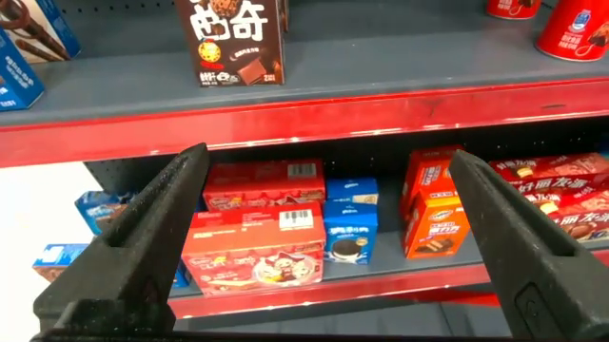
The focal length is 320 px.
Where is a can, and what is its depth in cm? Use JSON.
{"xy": [574, 38], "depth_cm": 34.1}
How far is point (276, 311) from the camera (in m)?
0.89
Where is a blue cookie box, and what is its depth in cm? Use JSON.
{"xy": [22, 88], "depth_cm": 31.8}
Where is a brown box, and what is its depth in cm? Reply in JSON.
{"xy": [233, 29], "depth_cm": 28.5}
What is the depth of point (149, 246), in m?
0.08
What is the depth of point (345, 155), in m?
0.76
